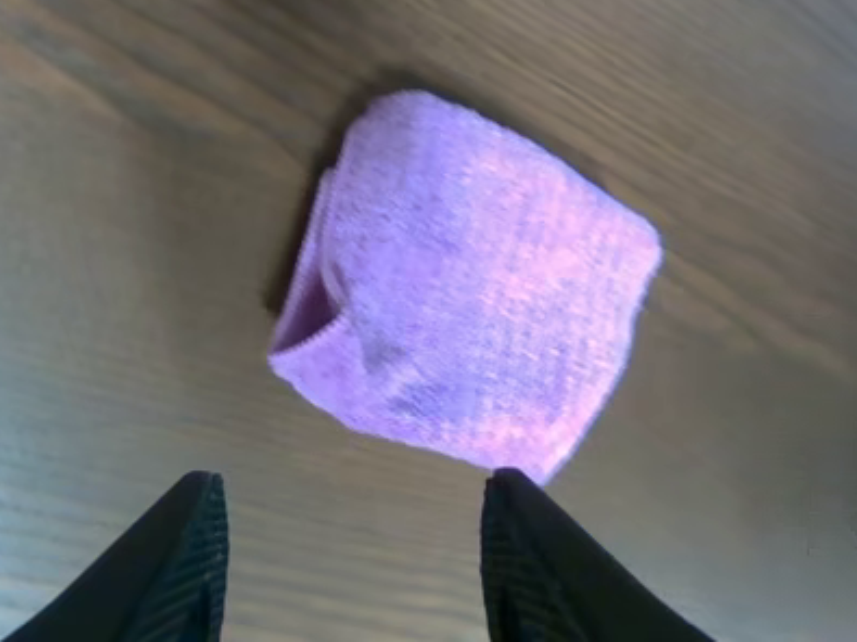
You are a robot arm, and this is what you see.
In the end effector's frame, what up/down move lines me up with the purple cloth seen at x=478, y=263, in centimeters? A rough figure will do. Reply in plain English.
The gripper's vertical error to the purple cloth seen at x=478, y=263, expressed in its own frame, is 5 centimeters down.
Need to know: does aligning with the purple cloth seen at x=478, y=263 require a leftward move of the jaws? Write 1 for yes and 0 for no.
0
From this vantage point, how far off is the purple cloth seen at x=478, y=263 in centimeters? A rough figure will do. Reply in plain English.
The purple cloth seen at x=478, y=263 appears at a camera distance of 27 centimeters.
